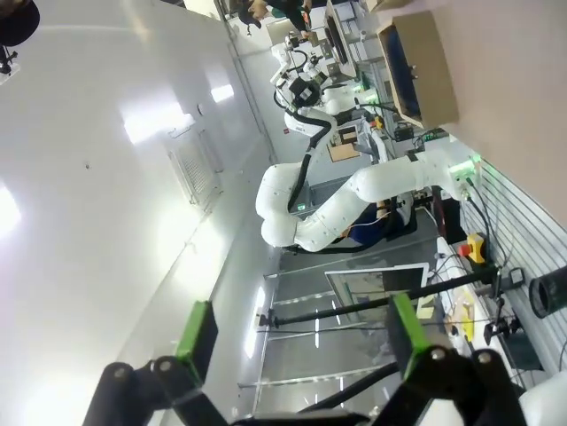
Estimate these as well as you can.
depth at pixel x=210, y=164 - 343.2cm
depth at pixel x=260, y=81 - 553.0cm
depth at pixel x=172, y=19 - 334.9cm
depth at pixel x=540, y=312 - 43.6cm
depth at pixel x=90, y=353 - 141.2cm
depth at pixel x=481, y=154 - 51.5cm
